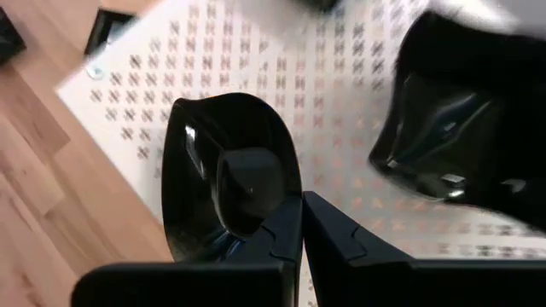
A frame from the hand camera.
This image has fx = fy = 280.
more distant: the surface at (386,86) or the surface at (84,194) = the surface at (84,194)
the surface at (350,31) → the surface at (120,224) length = 31 centimetres
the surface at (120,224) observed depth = 31 centimetres
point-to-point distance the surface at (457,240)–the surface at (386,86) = 9 centimetres
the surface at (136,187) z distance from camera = 16 centimetres
